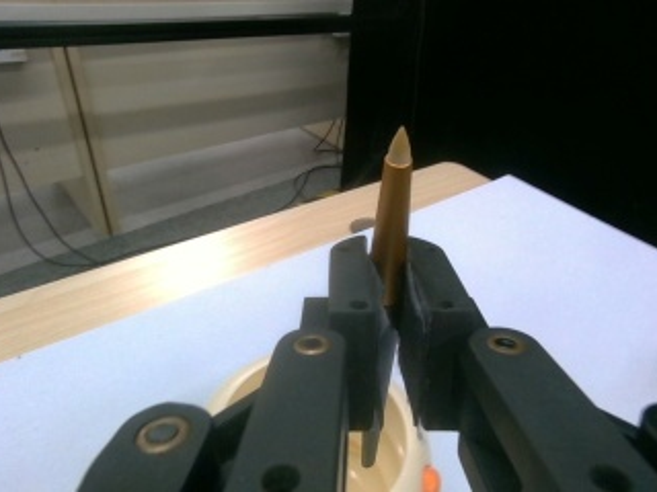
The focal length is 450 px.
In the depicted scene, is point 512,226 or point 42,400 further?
point 512,226

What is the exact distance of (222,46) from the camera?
144.7cm

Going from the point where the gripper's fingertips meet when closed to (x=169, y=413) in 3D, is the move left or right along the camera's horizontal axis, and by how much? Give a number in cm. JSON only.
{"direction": "left", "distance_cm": 3.4}

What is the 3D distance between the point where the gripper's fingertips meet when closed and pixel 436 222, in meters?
0.418

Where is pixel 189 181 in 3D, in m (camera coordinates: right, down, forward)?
(-0.533, -0.250, 1.732)

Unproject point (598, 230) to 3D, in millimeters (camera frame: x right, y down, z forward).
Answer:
(331, -19, 533)

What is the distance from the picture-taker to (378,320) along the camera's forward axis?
7.9 cm

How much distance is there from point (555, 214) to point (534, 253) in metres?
0.108

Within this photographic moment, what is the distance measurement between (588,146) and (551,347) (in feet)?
2.963

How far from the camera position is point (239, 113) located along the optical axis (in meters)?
1.614

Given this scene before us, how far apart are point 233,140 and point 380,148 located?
0.547m

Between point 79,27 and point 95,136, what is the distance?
1.822 feet

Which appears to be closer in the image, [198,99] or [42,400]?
[42,400]

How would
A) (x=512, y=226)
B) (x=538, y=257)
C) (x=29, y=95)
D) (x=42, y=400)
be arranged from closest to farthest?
(x=42, y=400), (x=538, y=257), (x=512, y=226), (x=29, y=95)

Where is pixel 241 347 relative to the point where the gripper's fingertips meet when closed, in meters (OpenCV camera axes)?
(-0.079, 0.070, 0.226)

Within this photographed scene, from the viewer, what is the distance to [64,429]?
27.6cm

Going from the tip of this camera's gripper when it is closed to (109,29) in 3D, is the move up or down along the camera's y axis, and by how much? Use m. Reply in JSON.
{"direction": "up", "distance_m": 0.424}

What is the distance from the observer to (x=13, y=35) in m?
0.772

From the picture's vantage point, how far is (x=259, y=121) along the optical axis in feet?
5.553

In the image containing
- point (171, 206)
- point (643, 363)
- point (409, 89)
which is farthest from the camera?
point (171, 206)

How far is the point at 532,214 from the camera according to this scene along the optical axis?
0.550 metres

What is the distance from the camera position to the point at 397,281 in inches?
3.83

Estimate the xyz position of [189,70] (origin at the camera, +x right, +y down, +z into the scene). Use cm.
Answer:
(-43.8, -55.6, 141.7)

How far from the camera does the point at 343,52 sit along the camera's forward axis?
1.794 m

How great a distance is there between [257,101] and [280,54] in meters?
0.185

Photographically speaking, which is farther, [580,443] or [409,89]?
[409,89]

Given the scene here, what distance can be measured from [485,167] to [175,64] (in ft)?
3.306
